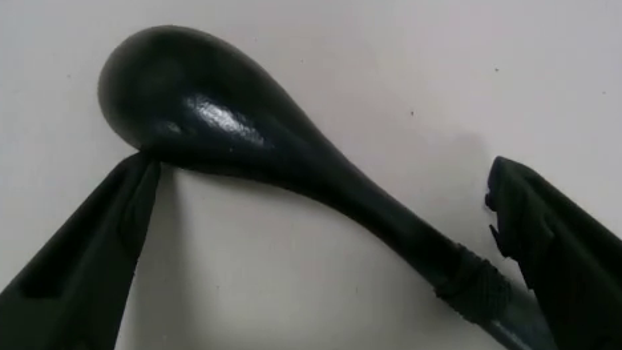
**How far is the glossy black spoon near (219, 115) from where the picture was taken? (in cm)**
I'd estimate 10.8 centimeters.

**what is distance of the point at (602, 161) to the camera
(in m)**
Maybe 0.143 meters.

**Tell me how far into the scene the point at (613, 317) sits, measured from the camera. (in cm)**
Close to 7.4 centimeters.

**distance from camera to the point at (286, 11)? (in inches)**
5.5 inches, roughly.

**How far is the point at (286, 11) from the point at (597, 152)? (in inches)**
It comes to 4.4 inches.

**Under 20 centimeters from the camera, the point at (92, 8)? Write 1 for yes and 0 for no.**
1

